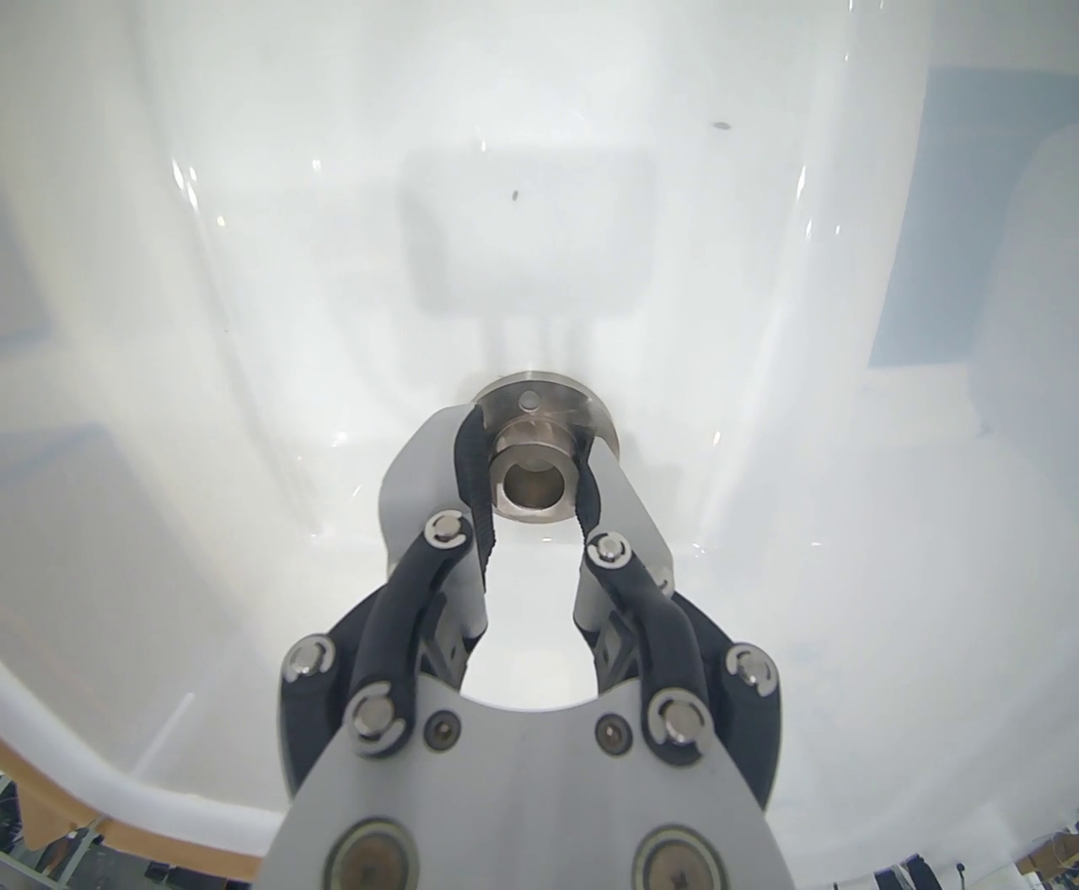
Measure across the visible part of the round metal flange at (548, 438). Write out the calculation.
True span ≈ 4.9 cm
Edges: (536, 372), (564, 518)
Apparent span = √((564 − 536)² + (518 − 372)²) = 149 px
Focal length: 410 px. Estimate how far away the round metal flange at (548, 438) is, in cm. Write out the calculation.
Distance = focal length × true span ÷ apparent span = 410 × 4.9 ÷ 149 = 13.5 cm
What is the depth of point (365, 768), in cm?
5.4
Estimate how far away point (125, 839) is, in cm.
25.8
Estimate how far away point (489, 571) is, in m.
0.176
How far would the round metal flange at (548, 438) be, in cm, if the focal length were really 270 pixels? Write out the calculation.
Distance = focal length × true span ÷ apparent span = 270 × 4.9 ÷ 149 = 8.9 cm
